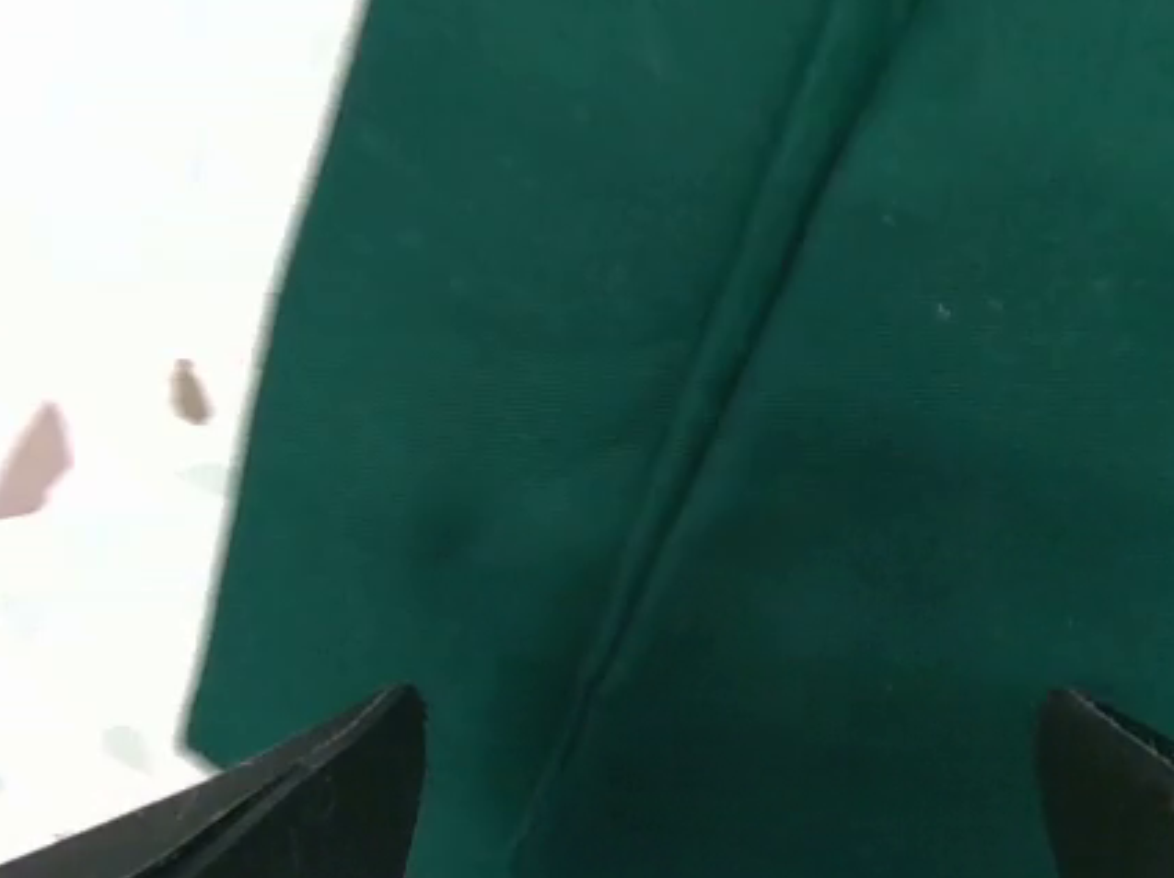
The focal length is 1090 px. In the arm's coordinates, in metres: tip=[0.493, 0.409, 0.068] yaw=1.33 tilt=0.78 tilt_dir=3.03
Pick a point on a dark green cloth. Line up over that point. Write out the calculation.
Dark green cloth: pixel (810, 354)
Going straight down, the gripper lands at: (743, 691)
Error right in the picture ~ 0.009 m
Error up in the picture ~ 0.050 m
Picture right, in the arm's axes = (cos(yaw), sin(yaw)) = (cos(1.33), sin(1.33)) = (0.238, 0.971)
Picture up, in the arm's axes = (-sin(yaw), cos(yaw)) = (-0.971, 0.238)
Move = error right * picture right + error up * picture up = 0.009 * (0.238, 0.971) + 0.050 * (-0.971, 0.238) = (-0.046, 0.021) m
New position = tip + move = (0.493, 0.409) + (-0.046, 0.021) = (0.447, 0.430) m
Distance to move = sqrt((-0.046)**2 + 0.021**2) = 0.051 m
Lined up before moving (within 0.02 m)? 0.051 >= 0.02, so no
